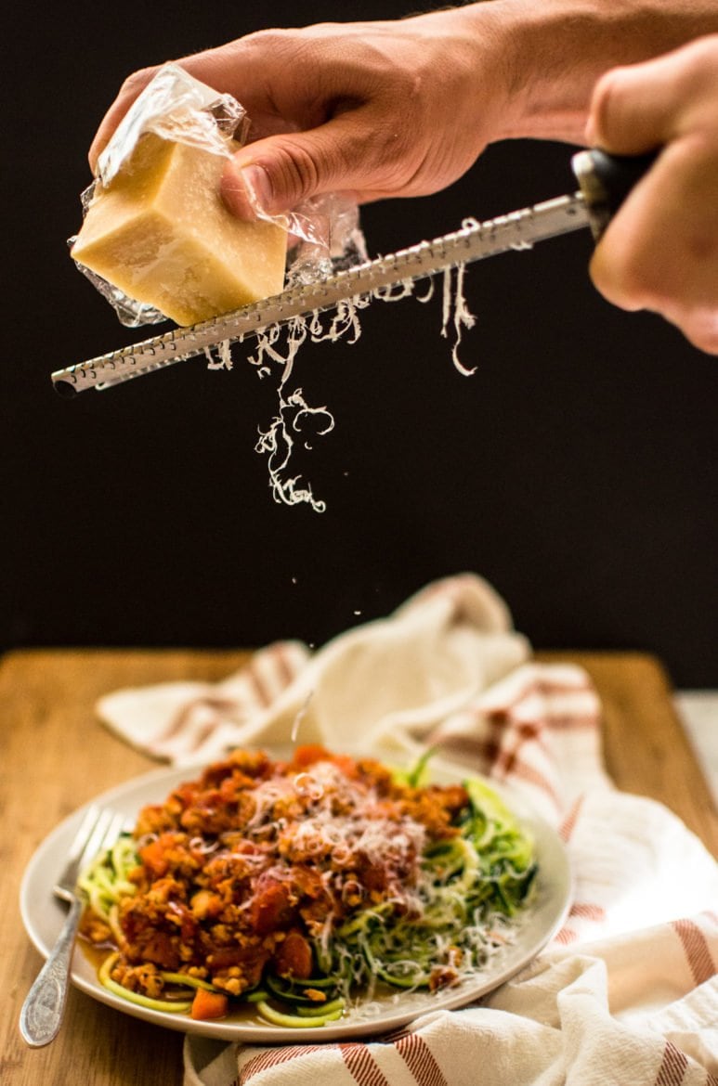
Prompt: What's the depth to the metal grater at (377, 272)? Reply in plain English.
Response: Along the camera's viewing axis, the metal grater at (377, 272) is 69.2 cm out.

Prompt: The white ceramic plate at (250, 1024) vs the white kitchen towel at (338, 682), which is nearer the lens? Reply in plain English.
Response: The white ceramic plate at (250, 1024) and the white kitchen towel at (338, 682) differ in depth, and the closer of them is the white ceramic plate.

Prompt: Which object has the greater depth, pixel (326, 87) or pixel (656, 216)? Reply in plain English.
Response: As for pixel (326, 87) and pixel (656, 216), the farther away is pixel (326, 87).

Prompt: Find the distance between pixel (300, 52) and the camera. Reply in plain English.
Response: Along the camera's viewing axis, pixel (300, 52) is 77.8 cm out.

